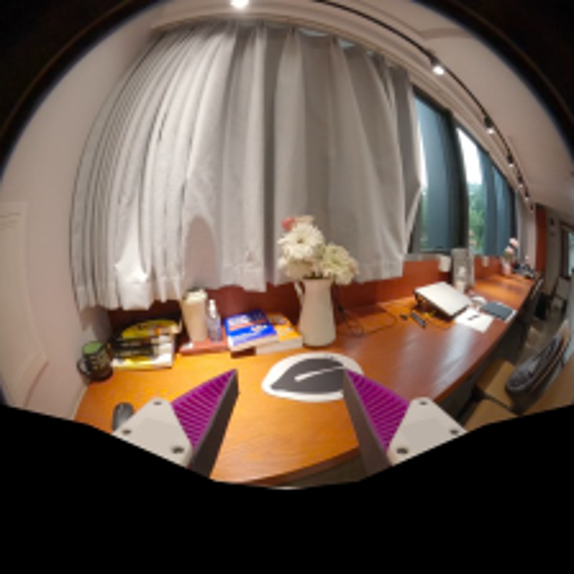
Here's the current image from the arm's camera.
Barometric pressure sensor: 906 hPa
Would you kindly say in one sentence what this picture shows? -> It shows a gripper with two purple fingers in front of a long wooden desk holding flowers, books and other everyday items.
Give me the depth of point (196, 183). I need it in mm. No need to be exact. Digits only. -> 533
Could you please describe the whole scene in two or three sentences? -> A long wooden desk runs along a wall beneath pale grey curtains and some windows, with a row of lights on the ceiling. On the desk are a white pitcher of flowers, some books, bottles, a mug and a leaf-shaped black and white mat. Two purple gripper fingers reach in from the bottom of the view.
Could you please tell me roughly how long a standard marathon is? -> A standard marathon is about 42.2 kilometres long.
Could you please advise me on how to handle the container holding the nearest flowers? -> Please grip it gently and keep it upright so that it doesn't tip over.
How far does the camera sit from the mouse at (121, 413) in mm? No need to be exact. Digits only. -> 314
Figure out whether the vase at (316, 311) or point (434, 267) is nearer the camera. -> vase at (316, 311)
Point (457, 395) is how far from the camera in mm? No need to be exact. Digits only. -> 1183
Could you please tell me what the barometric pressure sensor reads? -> It reads 906 hPa.
